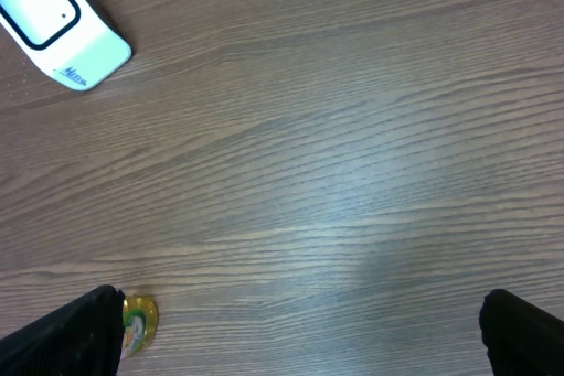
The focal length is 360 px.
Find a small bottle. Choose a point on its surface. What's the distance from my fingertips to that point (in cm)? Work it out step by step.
Where the fingertips would meet: pixel (310, 307), depth ≈ 9.5 cm
Small bottle: pixel (139, 304), depth ≈ 37.8 cm
Ahead = object depth - fingertip depth = 37.8 - 9.5 = 28.3 cm
Right of the fingertips ≈ -18.3 cm
Down from the fingertips ≈ 10.2 cm
Distance = √(ahead² + right² + down²) = √(28.3² + (-18.3)² + 10.2²) = 35.2 cm
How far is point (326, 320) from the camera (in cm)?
36.4
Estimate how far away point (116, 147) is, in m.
0.43
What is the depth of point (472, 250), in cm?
34.9
